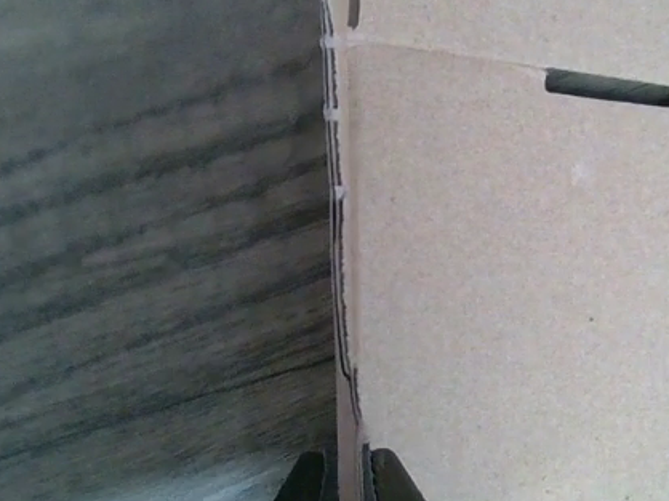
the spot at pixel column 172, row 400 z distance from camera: 12 centimetres.
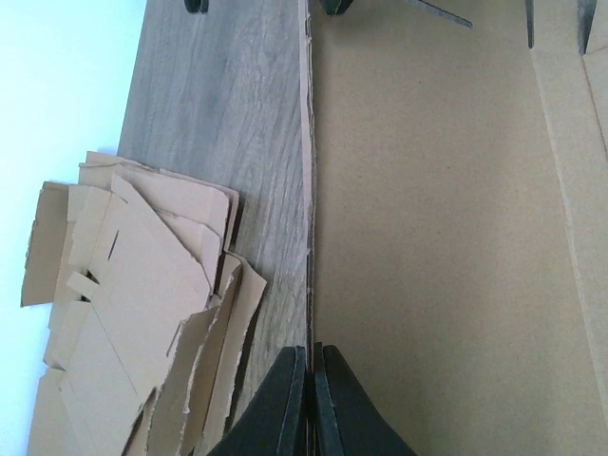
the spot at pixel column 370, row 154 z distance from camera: 16 centimetres.
